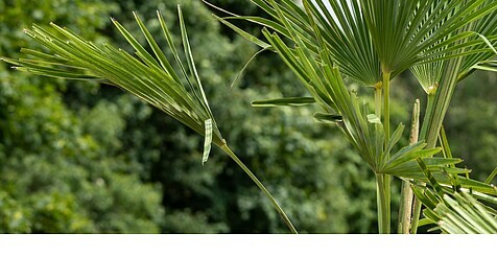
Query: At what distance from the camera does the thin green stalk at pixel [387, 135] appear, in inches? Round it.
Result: 112
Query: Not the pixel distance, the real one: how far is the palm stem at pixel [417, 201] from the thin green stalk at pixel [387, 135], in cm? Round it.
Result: 44
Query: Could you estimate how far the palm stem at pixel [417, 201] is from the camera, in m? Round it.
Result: 3.20
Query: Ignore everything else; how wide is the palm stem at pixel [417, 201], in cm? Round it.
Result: 2
